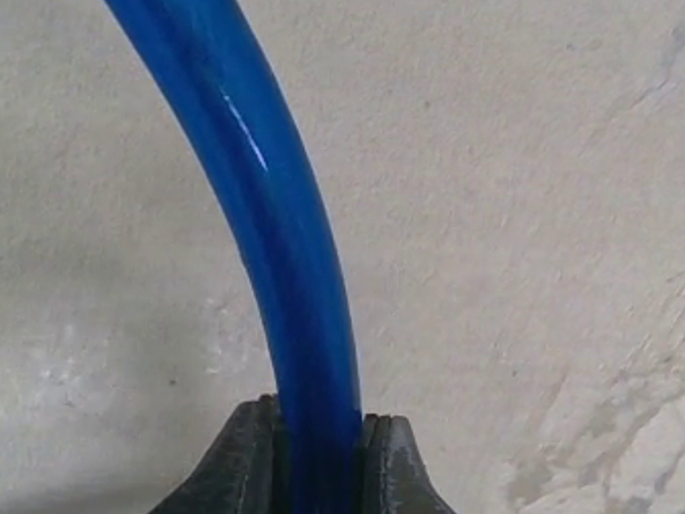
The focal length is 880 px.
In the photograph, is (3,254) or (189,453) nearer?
(3,254)

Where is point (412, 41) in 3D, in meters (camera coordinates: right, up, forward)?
(0.016, 0.048, 0.198)

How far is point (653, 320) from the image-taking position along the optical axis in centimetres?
25.5

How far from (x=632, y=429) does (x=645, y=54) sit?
0.368 feet

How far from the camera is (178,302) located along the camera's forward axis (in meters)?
0.191

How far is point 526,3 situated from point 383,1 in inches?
1.50

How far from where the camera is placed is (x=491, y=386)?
235 millimetres

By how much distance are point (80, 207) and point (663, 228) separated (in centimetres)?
15.9

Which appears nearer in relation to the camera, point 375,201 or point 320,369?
point 320,369

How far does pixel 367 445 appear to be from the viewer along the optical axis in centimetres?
11.9

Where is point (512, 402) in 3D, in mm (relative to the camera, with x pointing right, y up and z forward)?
(47, -40, 240)

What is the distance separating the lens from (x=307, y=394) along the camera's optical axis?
11.8 cm

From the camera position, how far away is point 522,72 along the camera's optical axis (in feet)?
0.696

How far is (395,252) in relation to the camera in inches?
8.31

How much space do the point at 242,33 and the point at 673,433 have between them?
8.82 inches

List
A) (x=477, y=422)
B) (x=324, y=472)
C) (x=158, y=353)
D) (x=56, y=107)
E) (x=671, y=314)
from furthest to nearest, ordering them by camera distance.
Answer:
(x=671, y=314)
(x=477, y=422)
(x=158, y=353)
(x=56, y=107)
(x=324, y=472)

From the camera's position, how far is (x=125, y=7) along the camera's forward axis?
0.310 ft
